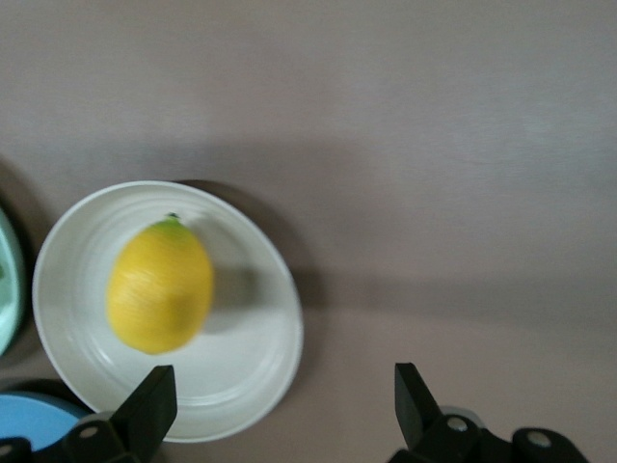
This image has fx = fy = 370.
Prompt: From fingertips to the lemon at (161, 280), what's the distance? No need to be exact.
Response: 0.10 meters.

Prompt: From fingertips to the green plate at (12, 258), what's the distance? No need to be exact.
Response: 0.24 meters.

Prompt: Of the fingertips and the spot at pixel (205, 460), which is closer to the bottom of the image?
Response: The spot at pixel (205, 460).

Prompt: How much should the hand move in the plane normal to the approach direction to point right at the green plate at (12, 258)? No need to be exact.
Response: Left: 0.21 meters and up: 0.03 meters.

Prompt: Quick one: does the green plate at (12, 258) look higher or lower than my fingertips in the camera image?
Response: Higher.

